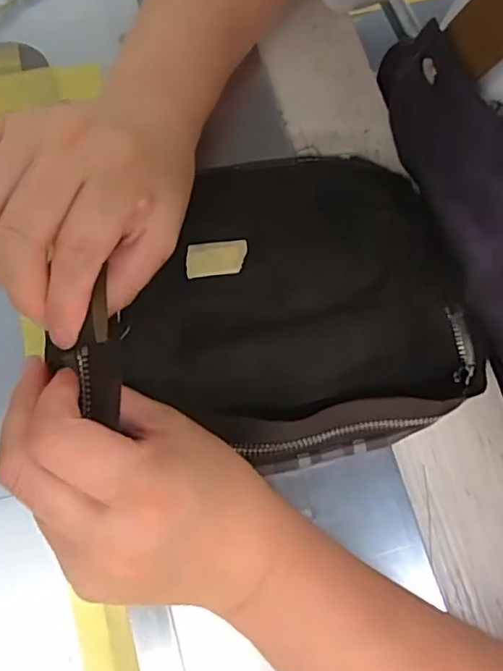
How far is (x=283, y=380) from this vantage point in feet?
0.974

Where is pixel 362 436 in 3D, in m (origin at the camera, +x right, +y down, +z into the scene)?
(0.053, 0.047, 0.297)

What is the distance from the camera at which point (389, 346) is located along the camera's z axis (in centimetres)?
30.9

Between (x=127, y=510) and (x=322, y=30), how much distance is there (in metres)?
0.312

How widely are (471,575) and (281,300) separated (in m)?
0.161

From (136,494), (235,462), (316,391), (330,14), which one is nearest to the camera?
(136,494)

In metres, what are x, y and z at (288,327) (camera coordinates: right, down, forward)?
(0.018, -0.006, 0.302)

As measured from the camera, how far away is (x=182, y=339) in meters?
0.291

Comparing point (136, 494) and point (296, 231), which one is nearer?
point (136, 494)

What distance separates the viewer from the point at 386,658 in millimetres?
235

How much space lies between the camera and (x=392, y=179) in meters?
0.323

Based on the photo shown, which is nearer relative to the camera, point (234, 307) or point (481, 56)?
point (481, 56)

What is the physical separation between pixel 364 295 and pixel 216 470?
0.453ft

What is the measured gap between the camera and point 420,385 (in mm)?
308

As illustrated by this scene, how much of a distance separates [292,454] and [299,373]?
0.039 meters

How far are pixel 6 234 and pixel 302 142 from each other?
0.686ft

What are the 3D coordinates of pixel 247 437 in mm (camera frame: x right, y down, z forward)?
(-3, 46, 280)

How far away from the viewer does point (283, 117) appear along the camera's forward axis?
0.340m

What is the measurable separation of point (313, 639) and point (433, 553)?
0.093 metres

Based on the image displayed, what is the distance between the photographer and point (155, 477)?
195 mm

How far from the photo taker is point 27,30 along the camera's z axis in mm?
315

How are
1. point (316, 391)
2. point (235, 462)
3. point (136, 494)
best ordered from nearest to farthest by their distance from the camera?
point (136, 494) < point (235, 462) < point (316, 391)

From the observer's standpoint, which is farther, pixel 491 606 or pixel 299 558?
pixel 491 606
